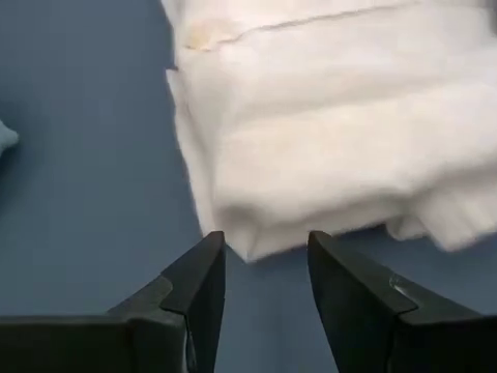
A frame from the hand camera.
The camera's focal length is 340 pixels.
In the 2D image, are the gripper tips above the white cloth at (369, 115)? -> No
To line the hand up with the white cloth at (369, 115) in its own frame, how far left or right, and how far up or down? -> Right 4.6 centimeters, up 3.7 centimeters
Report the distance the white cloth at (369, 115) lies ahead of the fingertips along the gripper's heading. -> Roughly 4.6 centimeters
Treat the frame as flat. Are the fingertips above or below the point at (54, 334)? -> Above
